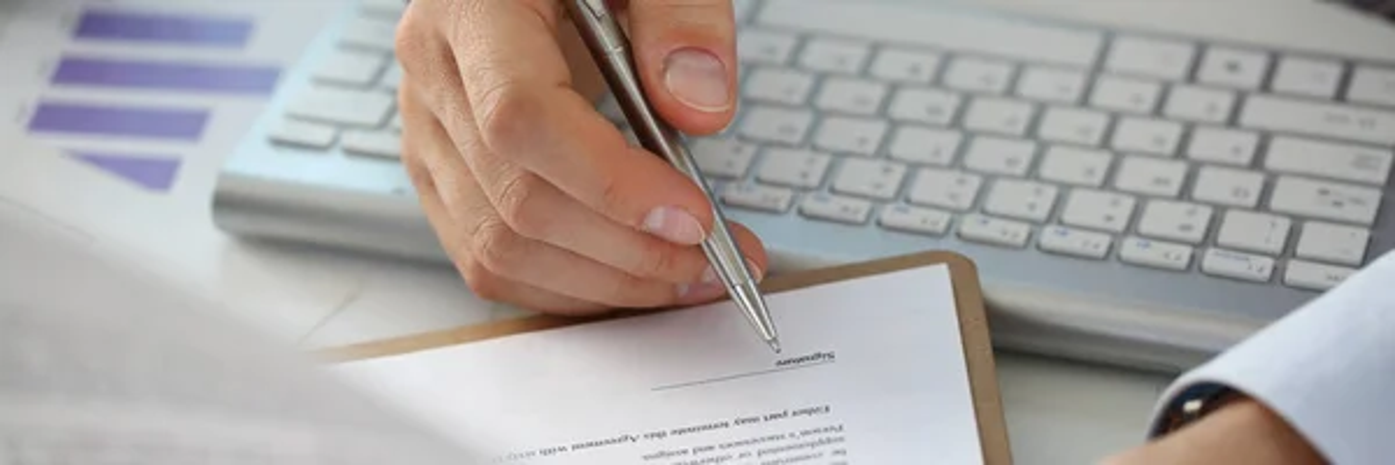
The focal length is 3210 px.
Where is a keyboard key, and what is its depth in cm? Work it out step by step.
Pixel: (1328, 159)
Opposite edges: (1268, 154), (1389, 168)
Size in pixels = √((1389 − 1268)² + (168 − 154)²) = 122 px
Physical size ≈ 2.9 cm
Distance from the camera = focal length × physical size / size in pixels = 3210 × 2.9 / 122 = 76.3 cm
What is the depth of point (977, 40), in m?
0.822
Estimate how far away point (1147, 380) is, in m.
0.737
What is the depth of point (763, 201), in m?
0.771
